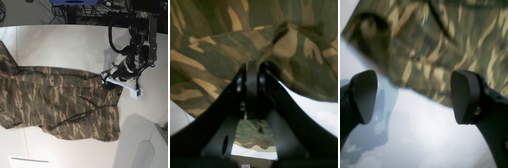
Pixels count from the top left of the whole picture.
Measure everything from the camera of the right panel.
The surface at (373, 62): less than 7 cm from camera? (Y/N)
N
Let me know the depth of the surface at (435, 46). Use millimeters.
Approximately 198 mm
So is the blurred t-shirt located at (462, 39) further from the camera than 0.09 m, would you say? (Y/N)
Y
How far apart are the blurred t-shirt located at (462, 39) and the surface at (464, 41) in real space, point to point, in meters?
Approximately 0.004 m
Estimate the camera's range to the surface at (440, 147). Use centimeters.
Approximately 23.3 cm
